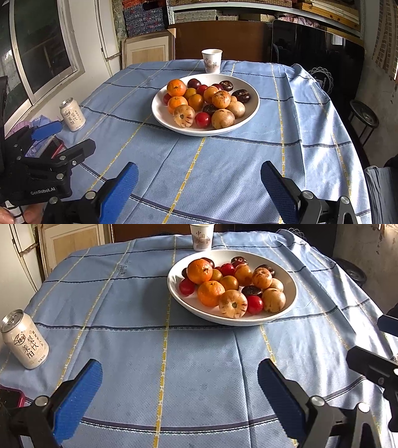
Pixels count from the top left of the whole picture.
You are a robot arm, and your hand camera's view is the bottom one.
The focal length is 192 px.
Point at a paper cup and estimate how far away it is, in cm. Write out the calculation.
Location: (202, 235)
Opposite edges: (191, 235), (213, 235)
Apparent size = 213 - 191 = 22 px
Real size ≈ 6.1 cm
Depth = focal length * real size / apparent size = 192 * 6.1 / 22 = 53.2 cm
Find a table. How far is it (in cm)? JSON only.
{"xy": [132, 352], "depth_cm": 27.6}
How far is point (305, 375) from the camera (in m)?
0.219
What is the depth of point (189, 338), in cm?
29.1
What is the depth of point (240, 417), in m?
0.189
